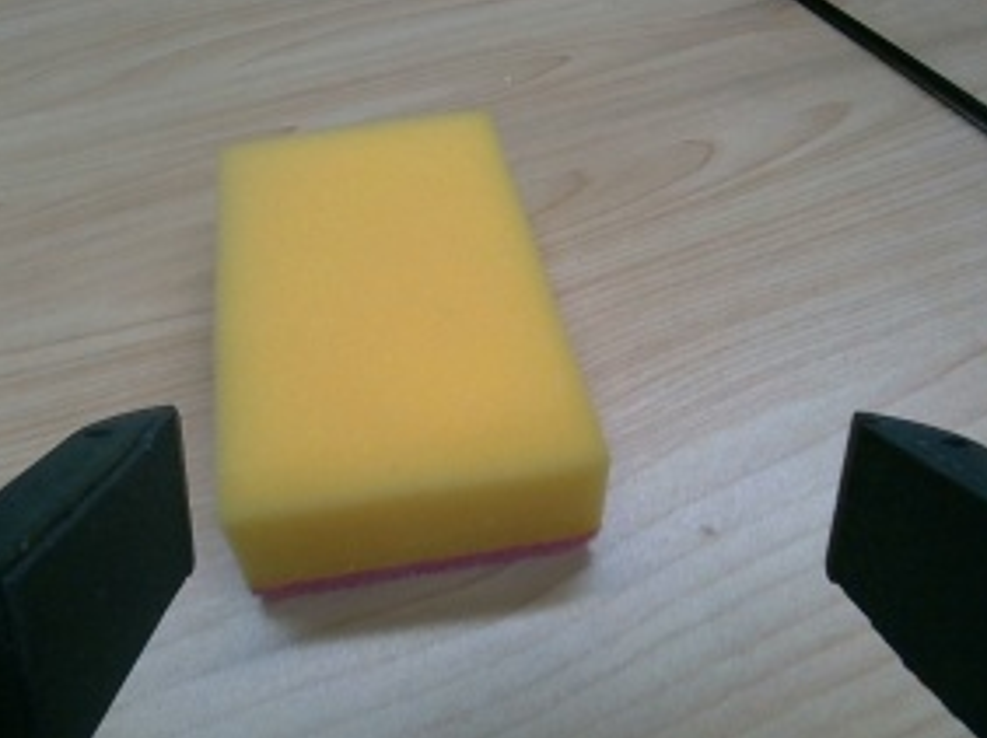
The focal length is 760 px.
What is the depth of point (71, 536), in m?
0.070
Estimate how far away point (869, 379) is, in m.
0.179
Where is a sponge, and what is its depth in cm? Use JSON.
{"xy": [414, 456], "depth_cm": 13.6}
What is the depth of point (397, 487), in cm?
13.4
